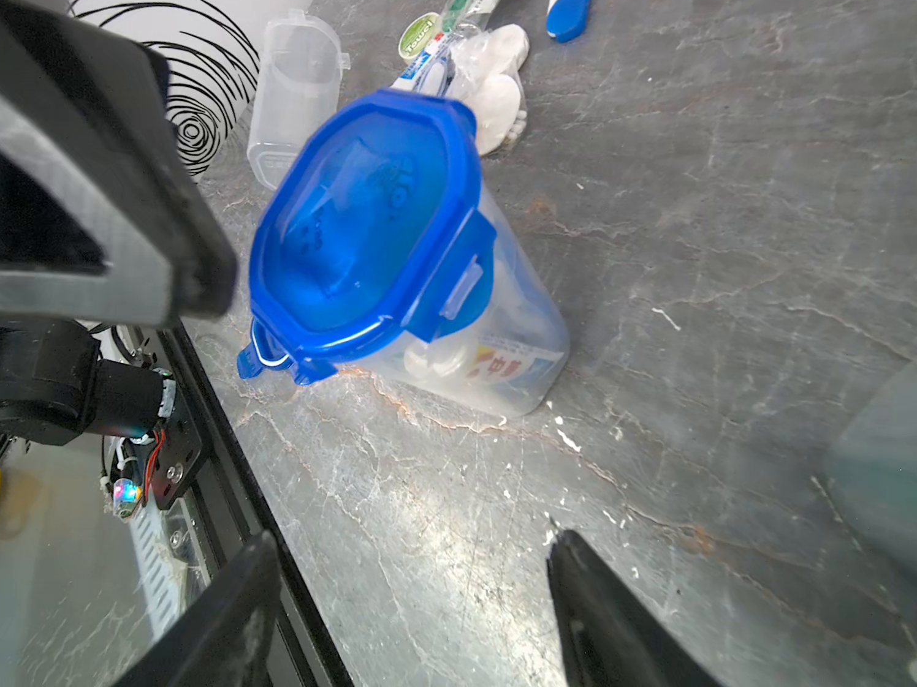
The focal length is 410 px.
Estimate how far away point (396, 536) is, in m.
0.241
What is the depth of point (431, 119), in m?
0.116
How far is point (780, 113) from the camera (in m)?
0.202
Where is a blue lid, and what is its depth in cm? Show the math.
Pixel: (371, 249)
Edge pixels: (362, 357), (389, 90)
Apparent size = √((389 - 362)² + (357 - 90)²) = 268 px
Physical size ≈ 8.0 cm
Depth = focal length × physical size / apparent size = 410 × 8.0 / 268 = 12.2 cm
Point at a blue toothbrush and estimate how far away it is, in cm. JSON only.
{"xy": [563, 7], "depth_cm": 29.2}
